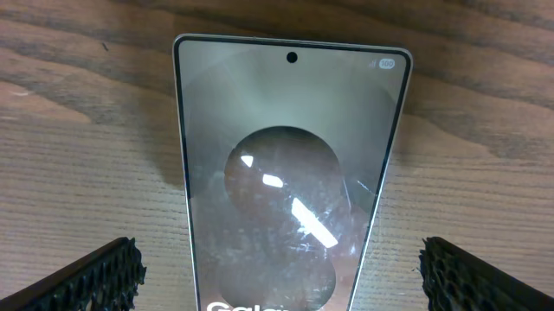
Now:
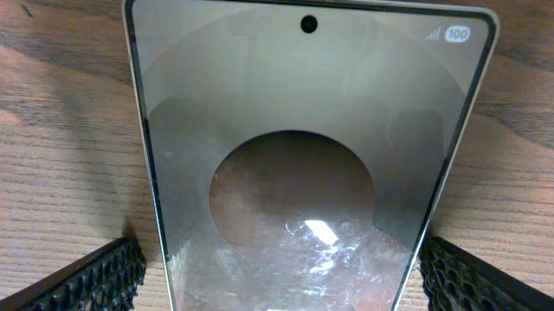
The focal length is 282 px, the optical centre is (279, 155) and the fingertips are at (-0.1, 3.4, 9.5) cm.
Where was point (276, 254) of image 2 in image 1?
[272, 219]
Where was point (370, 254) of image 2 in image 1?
[340, 217]
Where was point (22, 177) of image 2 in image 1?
[87, 162]
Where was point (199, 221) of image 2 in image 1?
[216, 192]
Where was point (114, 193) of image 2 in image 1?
[153, 174]
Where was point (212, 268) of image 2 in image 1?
[224, 231]
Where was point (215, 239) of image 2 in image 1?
[227, 207]
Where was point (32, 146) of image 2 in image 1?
[96, 139]
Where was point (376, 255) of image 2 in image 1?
[345, 218]
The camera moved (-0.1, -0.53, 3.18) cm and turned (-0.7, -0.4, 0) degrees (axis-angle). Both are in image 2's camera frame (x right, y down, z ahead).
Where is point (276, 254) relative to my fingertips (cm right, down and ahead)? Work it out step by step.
In image 1: (272, 219)
Lens distortion: small
Without the rotation = (272, 219) rotated by (0.7, 0.4, 0) degrees = (274, 215)
Parallax in y = 215 − 254 = -39 px
Pixels from centre = 215 − 155 = 60 px
Depth = (focal length × move down − pixels from centre × move ahead) ÷ parallax = (282 × (-0.53) − 60 × 3.18) ÷ (-39) = (-149.46 − 190.8) ÷ (-39) = -340.26 ÷ (-39) = 8.7 cm
Right of the camera = (x − centre x) × depth ÷ focal length = (276 − 279) × 8.7 ÷ 282 = -0.1 cm
Down from the camera = (y − centre y) × depth ÷ focal length = (254 − 155) × 8.7 ÷ 282 = 3.1 cm
Offset = (right, down, depth) − fingertips = (-0.1, 3.1, 8.7) − (-0.1, 3.4, 9.5) = (0.0, -0.3, -0.8) cm
Between the fingers? yes
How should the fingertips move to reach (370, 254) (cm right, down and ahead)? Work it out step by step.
In image 1: (340, 217)
Lens distortion: small
Without the rotation = (340, 217) rotated by (0.7, 0.4, 0) degrees = (342, 213)
Parallax in y = 213 − 254 = -41 px
Pixels from centre = 213 − 155 = 58 px
Depth = (focal length × move down − pixels from centre × move ahead) ÷ parallax = (282 × (-0.53) − 58 × 3.18) ÷ (-41) = (-149.46 − 184.44) ÷ (-41) = -333.9 ÷ (-41) = 8.1 cm
Right of the camera = (x − centre x) × depth ÷ focal length = (370 − 279) × 8.1 ÷ 282 = 2.6 cm
Down from the camera = (y − centre y) × depth ÷ focal length = (254 − 155) × 8.1 ÷ 282 = 2.8 cm
Offset = (right, down, depth) − fingertips = (2.6, 2.8, 8.1) − (-0.1, 3.4, 9.5) = (2.7, -0.6, -1.4) cm
Between the fingers? maybe
